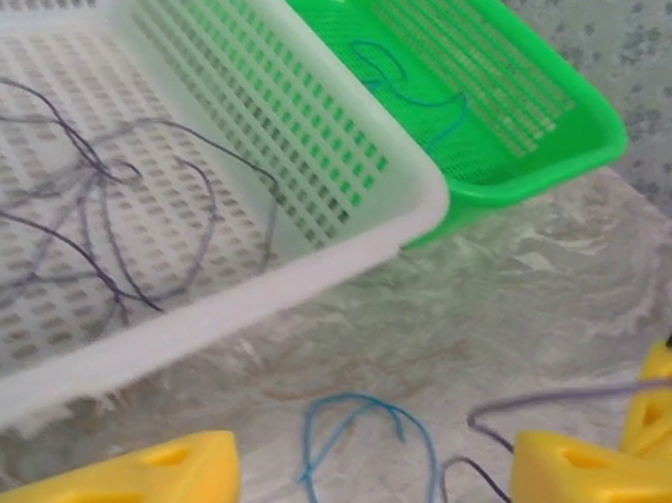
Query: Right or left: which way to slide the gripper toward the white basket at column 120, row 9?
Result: Left.
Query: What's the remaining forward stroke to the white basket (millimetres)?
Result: Roughly 389 mm.
